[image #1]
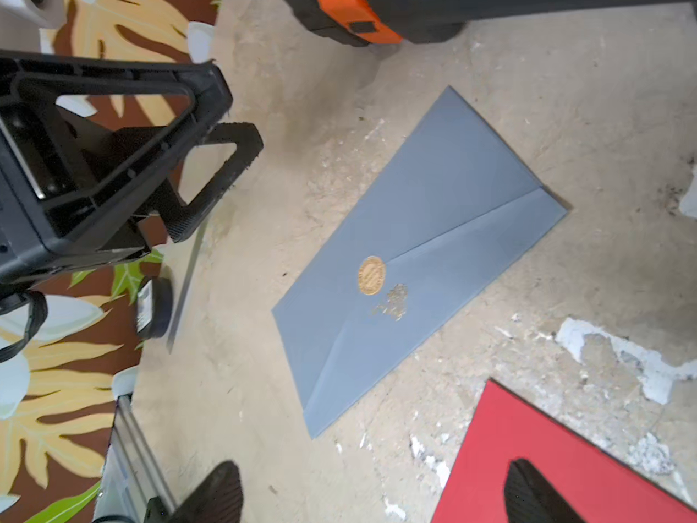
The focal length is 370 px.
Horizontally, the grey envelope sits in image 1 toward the right.
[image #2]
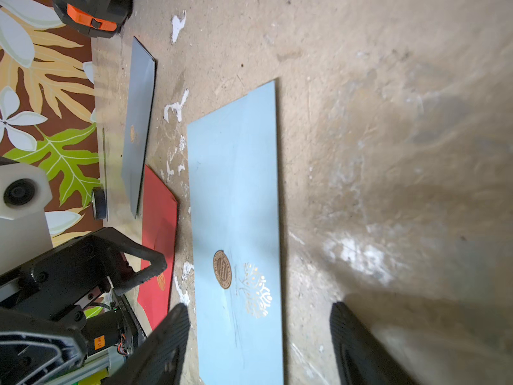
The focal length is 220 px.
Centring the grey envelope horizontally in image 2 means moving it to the right.
